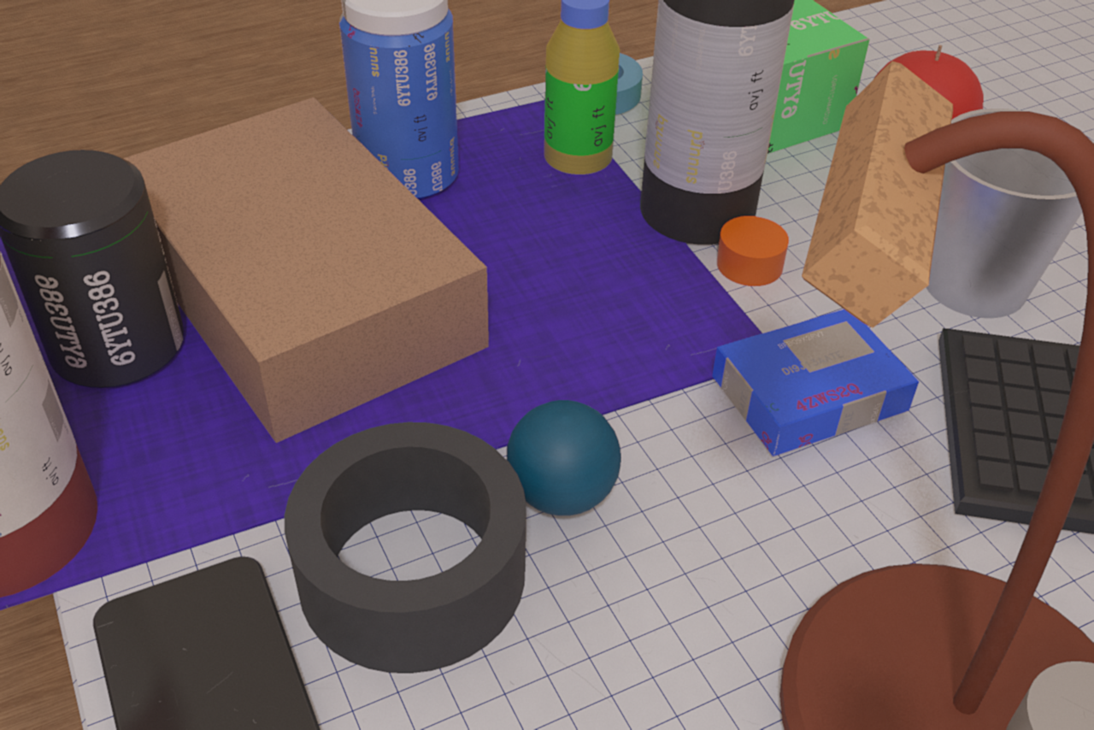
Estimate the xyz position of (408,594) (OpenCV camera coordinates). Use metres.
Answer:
(-0.058, 0.096, 0.487)

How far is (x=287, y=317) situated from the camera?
1.930 feet

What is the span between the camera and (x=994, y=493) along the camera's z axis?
0.577 meters

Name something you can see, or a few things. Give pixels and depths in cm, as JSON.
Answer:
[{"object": "can", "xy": [91, 267], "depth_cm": 57.4}, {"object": "box", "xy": [813, 380], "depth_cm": 61.4}]

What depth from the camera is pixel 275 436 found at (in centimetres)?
60.3

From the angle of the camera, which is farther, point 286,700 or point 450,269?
point 450,269

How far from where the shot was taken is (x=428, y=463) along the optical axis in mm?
554

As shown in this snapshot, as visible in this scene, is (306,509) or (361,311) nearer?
(306,509)

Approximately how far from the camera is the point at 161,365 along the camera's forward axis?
2.097ft

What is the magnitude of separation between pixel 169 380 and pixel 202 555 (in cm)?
12.3

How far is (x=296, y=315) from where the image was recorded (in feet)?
1.933

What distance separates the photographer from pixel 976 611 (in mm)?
522

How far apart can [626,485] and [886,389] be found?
0.147 m

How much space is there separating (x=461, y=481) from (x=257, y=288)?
0.154m

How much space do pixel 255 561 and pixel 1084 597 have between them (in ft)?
1.290

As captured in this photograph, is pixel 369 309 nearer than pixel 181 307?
Yes

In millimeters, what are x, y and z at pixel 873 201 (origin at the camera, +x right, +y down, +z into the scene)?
(86, -43, 305)

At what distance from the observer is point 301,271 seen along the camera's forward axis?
614 millimetres
